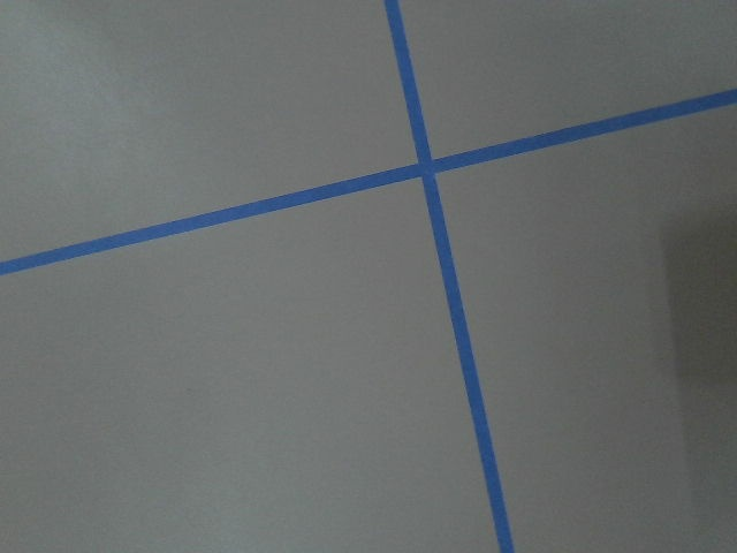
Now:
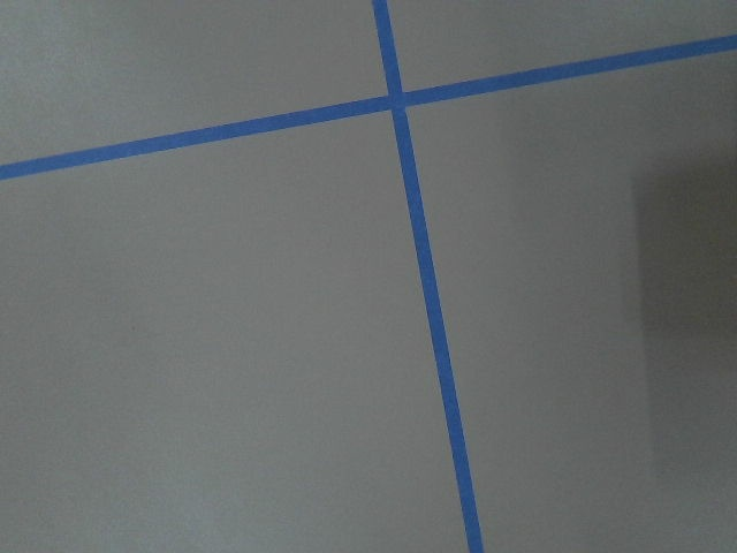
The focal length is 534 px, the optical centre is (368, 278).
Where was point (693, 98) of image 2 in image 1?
[721, 148]
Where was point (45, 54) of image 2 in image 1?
[107, 143]
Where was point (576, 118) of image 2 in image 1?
[602, 174]
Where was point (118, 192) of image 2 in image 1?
[175, 265]
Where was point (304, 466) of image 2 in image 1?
[352, 515]
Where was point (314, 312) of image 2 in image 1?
[356, 370]
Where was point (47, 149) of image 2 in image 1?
[112, 228]
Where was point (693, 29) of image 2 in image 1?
[717, 80]
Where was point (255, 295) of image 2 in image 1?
[300, 355]
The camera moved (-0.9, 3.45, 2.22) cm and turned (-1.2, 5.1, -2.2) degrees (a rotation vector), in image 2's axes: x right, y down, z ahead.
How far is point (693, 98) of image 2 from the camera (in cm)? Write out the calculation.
Match in image 1: (721, 148)
Lens distortion: small
Without the rotation = (721, 148) rotated by (1.2, -5.1, 2.2) degrees = (662, 155)
Parallax in y = 155 - 98 = 57 px
Pixels from centre = 155 - 278 = -123 px
Depth = (focal length · move down - pixels from centre · move ahead) / parallax = (534 · 3.45 - (-123) · 2.22) / 57 = (1842.3 - (-273.06)) / 57 = 2115.36 / 57 = 37.1 cm
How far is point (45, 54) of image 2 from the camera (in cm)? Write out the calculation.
Match in image 1: (107, 143)
Lens distortion: small
Without the rotation = (107, 143) rotated by (1.2, -5.1, 2.2) degrees = (50, 113)
Parallax in y = 113 - 54 = 59 px
Pixels from centre = 113 - 278 = -165 px
Depth = (focal length · move down - pixels from centre · move ahead) / parallax = (534 · 3.45 - (-165) · 2.22) / 59 = (1842.3 - (-366.3)) / 59 = 2208.6 / 59 = 37.4 cm
